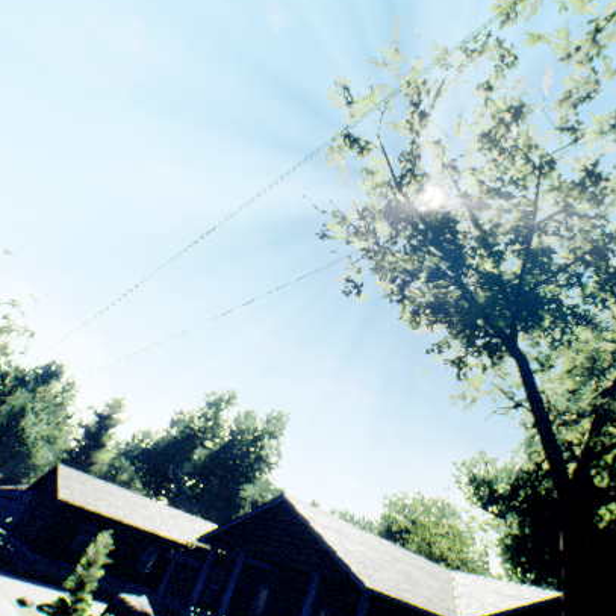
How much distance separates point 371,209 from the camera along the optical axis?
15972 mm

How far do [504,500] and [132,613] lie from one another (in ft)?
84.7

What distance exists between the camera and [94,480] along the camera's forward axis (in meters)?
41.6

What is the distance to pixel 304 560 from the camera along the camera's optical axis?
57.4 ft

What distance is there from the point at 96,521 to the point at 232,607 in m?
14.7

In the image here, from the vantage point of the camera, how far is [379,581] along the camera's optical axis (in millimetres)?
15061

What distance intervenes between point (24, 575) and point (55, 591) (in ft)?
8.80

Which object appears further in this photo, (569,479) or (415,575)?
(415,575)

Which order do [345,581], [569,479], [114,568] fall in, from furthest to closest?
[114,568] → [345,581] → [569,479]

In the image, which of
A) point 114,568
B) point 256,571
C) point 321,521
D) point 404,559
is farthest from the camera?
point 114,568

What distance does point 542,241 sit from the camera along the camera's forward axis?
12284mm

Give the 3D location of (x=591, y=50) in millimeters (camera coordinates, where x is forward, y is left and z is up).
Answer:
(9534, -6109, 5524)

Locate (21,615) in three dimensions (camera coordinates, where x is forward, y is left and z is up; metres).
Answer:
(20.88, 10.98, -11.94)

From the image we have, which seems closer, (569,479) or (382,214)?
(569,479)

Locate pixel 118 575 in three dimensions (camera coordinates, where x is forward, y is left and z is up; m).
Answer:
(37.26, 13.14, -18.98)

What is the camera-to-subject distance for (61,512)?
118 ft

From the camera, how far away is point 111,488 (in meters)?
41.9

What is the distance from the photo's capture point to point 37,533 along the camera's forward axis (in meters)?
36.6

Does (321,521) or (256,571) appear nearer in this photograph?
(321,521)

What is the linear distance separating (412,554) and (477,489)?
52.3ft

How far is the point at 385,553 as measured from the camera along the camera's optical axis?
19333 mm

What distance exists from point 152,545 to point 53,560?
6.54 metres

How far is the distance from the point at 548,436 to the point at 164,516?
37.3 metres
